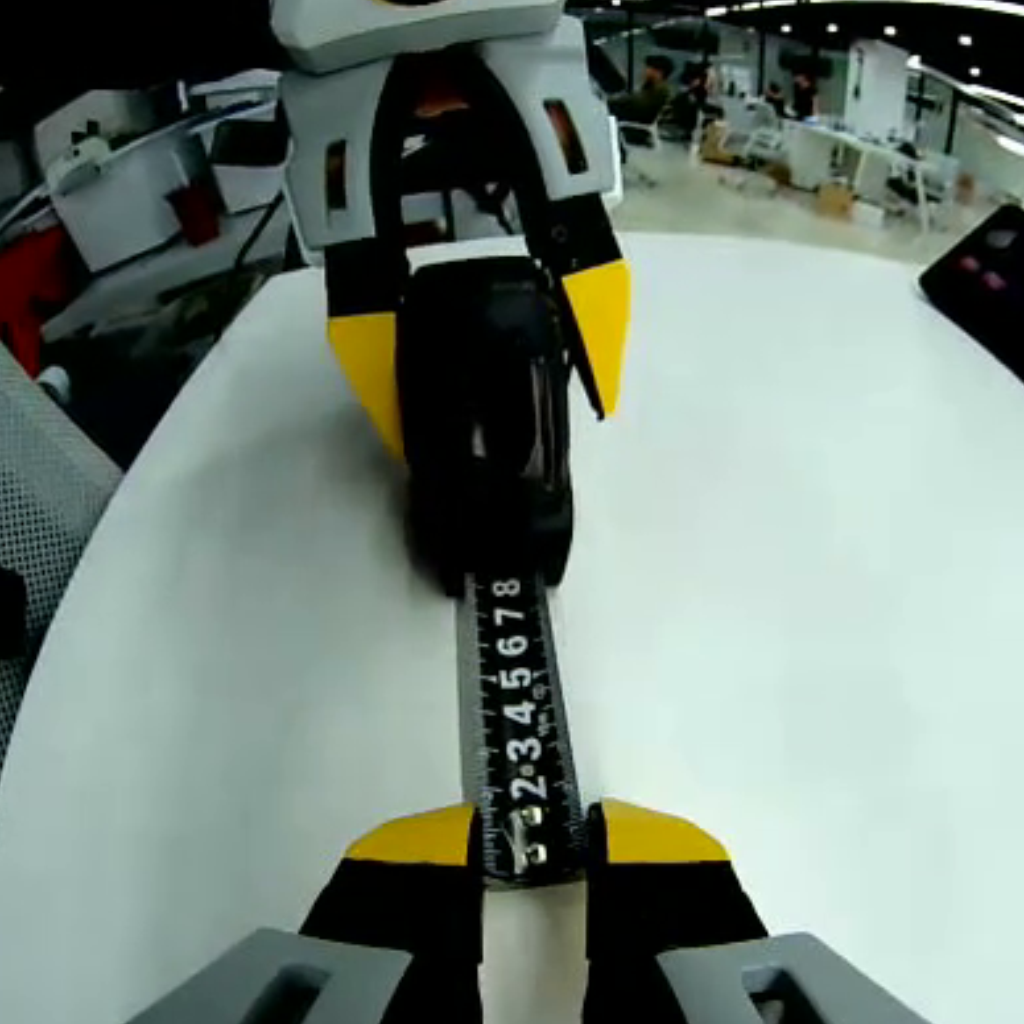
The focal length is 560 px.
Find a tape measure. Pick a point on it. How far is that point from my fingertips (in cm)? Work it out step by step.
Where the fingertips would meet: at (552, 788), depth ≈ 12.5 cm
Tape measure: at (521, 774), depth ≈ 12.2 cm
Forward = object depth - fingertip depth = 12.2 - 12.5 = -0.3 cm
Right of the fingertips ≈ -0.7 cm
Down from the fingertips ≈ -0.5 cm
Straight-line distance = √(forward² + right² + down²) = √((-0.3)² + (-0.7)² + (-0.5)²) = 0.9 cm
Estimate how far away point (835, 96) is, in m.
3.13
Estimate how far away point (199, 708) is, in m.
0.15
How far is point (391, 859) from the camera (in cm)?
7.8
